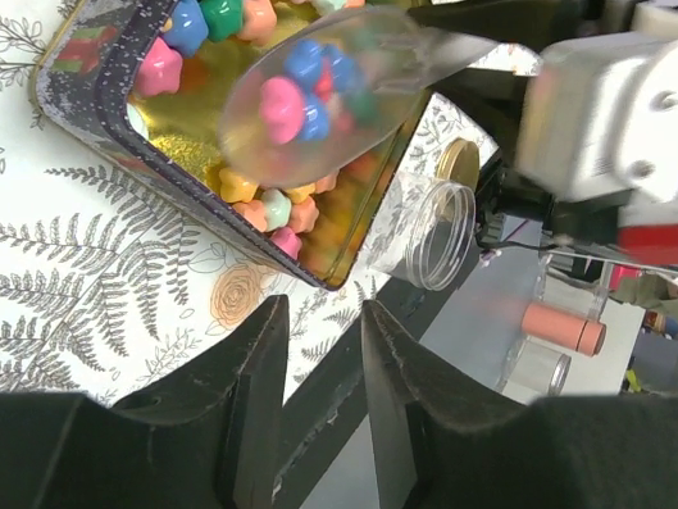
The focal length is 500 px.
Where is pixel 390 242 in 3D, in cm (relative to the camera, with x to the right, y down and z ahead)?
(3.9, -0.9, 38.6)

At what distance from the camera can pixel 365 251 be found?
1.328ft

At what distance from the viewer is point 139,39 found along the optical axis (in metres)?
0.150

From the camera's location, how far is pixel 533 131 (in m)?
0.148

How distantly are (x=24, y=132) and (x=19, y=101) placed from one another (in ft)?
0.036

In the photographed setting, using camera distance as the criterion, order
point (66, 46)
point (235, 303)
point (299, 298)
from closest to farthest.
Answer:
point (66, 46)
point (235, 303)
point (299, 298)

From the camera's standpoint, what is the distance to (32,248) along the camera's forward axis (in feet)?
0.627

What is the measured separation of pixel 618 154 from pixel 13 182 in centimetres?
19.9

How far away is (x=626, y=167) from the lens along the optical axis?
0.139m

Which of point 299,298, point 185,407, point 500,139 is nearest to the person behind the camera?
point 185,407

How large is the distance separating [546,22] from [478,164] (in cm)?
35.2

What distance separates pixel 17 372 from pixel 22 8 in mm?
137

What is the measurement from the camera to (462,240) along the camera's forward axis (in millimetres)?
403

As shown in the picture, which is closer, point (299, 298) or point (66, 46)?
point (66, 46)

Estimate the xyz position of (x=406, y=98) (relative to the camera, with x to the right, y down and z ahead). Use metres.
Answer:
(0.032, -0.073, 0.235)

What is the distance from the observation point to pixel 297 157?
19.6cm

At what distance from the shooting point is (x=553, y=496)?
0.031m

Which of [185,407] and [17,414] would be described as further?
[185,407]

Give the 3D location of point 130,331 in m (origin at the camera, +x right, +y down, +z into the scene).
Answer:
(-0.100, 0.037, 0.239)

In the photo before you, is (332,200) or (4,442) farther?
(332,200)

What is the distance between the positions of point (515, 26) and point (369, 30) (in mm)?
59

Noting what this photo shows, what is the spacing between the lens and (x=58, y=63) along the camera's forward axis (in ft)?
0.547

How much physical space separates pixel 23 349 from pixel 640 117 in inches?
9.02
